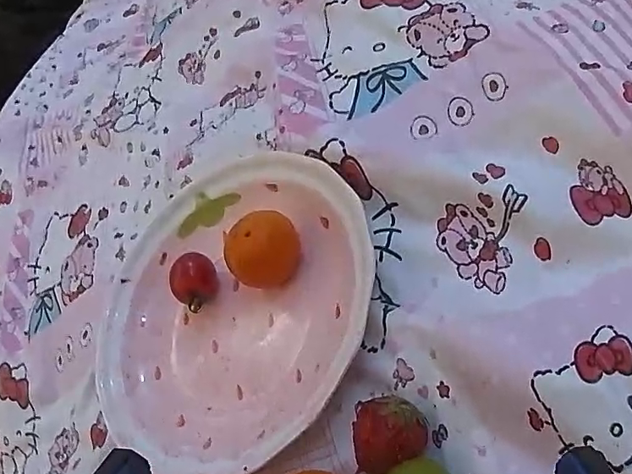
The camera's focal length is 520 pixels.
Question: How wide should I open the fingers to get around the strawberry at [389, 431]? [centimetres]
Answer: Around 3.1 cm across.

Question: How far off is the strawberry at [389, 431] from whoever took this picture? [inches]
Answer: 7.9 in.

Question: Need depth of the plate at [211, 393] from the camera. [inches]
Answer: The camera is 11.4 in from the plate at [211, 393].

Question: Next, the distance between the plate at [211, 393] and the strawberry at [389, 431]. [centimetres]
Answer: It comes to 13.1 cm.

